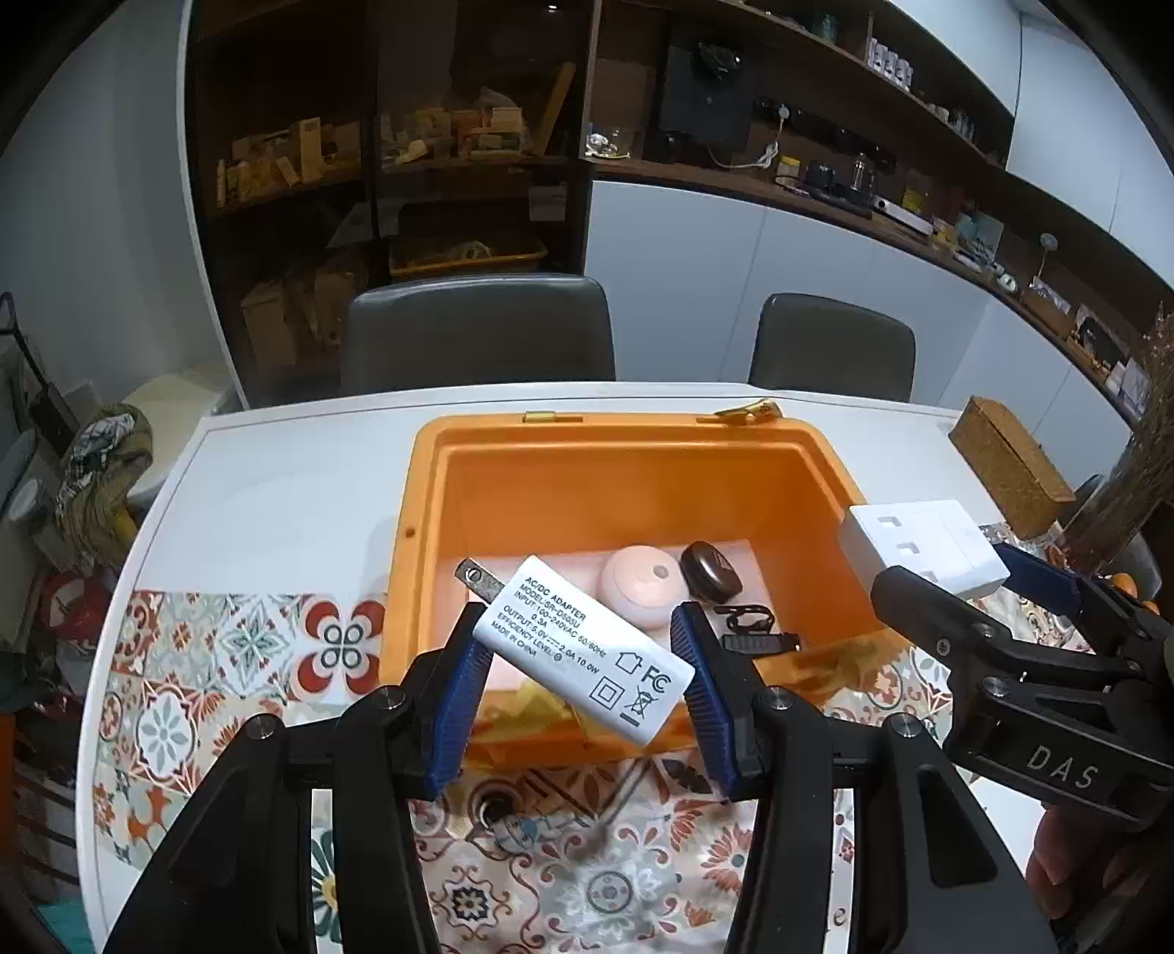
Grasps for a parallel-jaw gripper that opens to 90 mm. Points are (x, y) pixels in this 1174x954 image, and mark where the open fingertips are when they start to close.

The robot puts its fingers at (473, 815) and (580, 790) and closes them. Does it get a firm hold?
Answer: No

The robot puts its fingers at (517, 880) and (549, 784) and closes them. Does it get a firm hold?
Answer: No

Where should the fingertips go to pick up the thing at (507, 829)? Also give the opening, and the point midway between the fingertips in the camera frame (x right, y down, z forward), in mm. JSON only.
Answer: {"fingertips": [[518, 800], [550, 851]], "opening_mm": 43, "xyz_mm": [-31, 212, 237]}

